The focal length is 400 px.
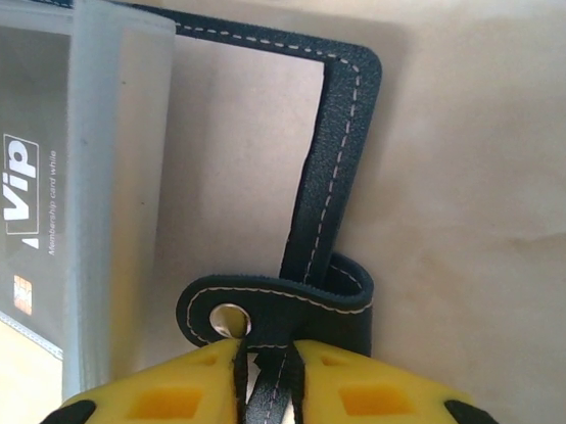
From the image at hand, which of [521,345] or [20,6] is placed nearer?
[521,345]

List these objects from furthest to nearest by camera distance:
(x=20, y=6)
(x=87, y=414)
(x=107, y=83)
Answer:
(x=20, y=6), (x=107, y=83), (x=87, y=414)

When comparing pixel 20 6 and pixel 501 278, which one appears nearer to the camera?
pixel 501 278

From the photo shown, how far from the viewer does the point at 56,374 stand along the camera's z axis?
0.134m

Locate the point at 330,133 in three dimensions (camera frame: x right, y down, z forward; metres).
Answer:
(0.009, -0.016, 0.081)

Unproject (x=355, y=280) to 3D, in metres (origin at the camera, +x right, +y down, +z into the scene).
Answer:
(0.015, 0.014, 0.085)

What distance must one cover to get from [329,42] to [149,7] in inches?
1.87

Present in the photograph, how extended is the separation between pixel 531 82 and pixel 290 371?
0.244 ft

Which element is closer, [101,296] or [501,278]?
[501,278]

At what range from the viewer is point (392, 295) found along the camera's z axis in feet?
0.277

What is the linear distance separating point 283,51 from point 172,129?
0.108 feet

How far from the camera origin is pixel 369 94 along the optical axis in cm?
7.7

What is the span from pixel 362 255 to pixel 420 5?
49mm

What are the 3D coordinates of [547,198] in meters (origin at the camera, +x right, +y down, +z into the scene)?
(0.046, -0.002, 0.071)

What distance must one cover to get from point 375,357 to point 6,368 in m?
0.138

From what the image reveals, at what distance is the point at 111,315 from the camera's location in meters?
0.098

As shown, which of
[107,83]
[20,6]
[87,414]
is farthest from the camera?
[20,6]

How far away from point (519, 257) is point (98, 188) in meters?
0.086

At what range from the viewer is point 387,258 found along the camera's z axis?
83 mm

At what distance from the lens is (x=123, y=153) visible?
0.284ft

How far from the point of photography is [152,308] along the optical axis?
107 mm

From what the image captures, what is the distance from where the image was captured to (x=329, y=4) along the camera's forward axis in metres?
0.079

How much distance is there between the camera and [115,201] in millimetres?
89
